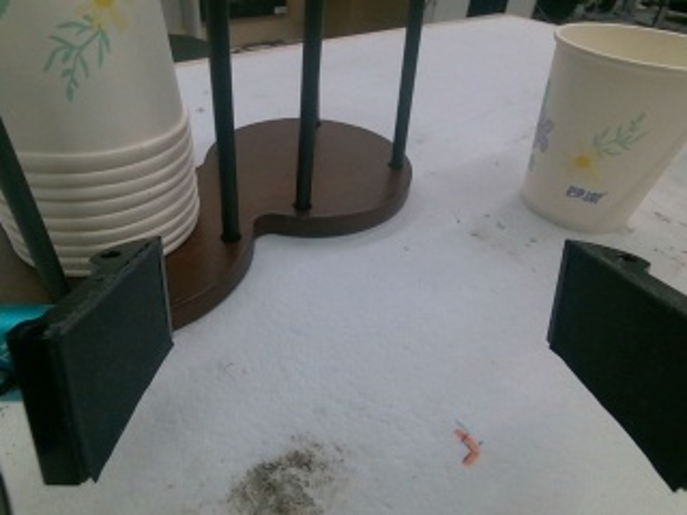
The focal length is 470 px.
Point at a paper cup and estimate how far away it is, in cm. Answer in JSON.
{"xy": [638, 80], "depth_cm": 17.7}
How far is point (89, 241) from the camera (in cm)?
15.6
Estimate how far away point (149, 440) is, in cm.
13.0
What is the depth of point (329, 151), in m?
0.253
